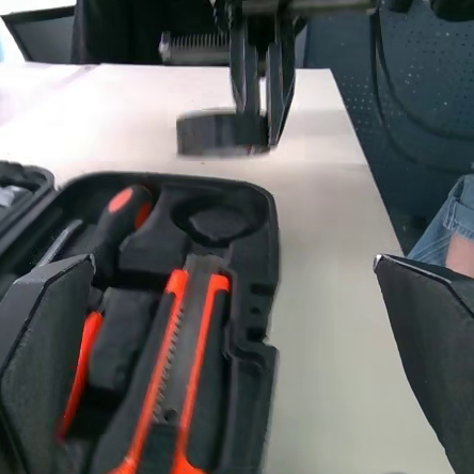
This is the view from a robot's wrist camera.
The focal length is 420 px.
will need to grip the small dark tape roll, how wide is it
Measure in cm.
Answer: 2.2
